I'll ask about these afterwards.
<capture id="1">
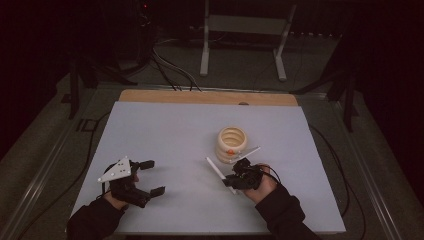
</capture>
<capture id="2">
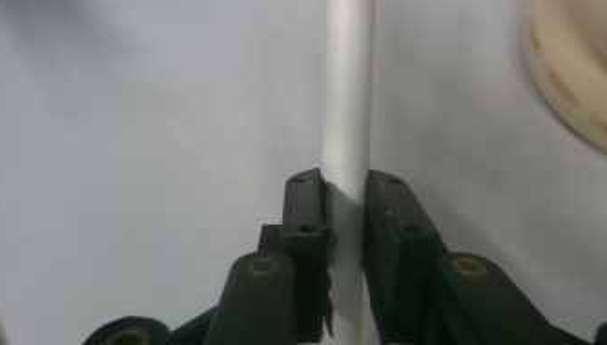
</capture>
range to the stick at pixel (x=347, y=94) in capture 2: 8.4 cm
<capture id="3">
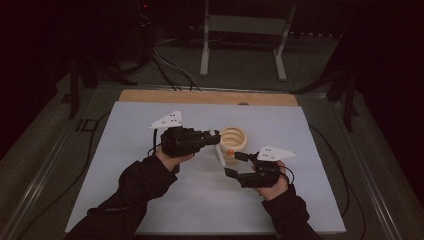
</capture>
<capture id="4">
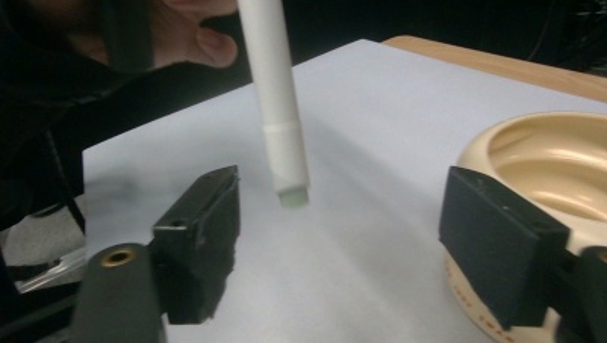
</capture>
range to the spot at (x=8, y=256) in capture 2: 17.3 cm
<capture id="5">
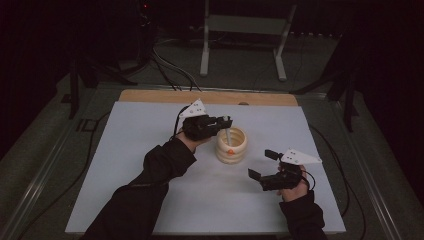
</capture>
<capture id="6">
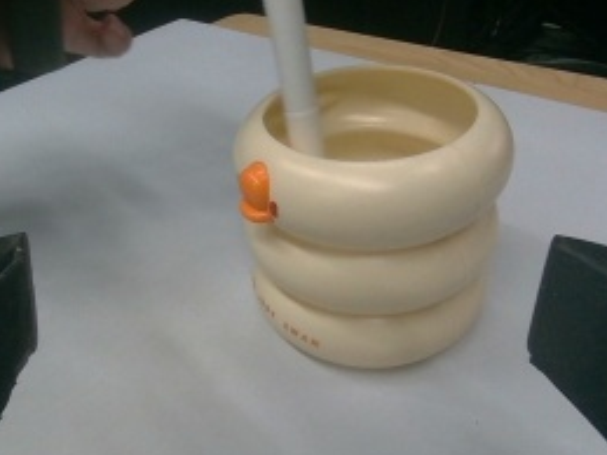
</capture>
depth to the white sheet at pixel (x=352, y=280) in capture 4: 22.9 cm
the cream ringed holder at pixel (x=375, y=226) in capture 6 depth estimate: 17.0 cm
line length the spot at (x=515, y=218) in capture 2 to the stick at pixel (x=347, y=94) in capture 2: 8.6 cm
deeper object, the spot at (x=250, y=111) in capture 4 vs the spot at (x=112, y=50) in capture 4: the spot at (x=250, y=111) in capture 4
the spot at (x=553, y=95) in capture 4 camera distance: 35.5 cm
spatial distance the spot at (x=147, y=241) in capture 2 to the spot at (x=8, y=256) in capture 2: 6.8 cm
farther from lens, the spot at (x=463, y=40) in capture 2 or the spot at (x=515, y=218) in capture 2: the spot at (x=463, y=40) in capture 2
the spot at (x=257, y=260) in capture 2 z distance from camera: 7.0 cm
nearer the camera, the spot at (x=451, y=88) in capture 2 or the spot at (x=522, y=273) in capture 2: the spot at (x=522, y=273) in capture 2
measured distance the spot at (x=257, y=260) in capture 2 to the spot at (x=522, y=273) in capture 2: 10.1 cm
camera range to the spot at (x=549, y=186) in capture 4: 20.3 cm
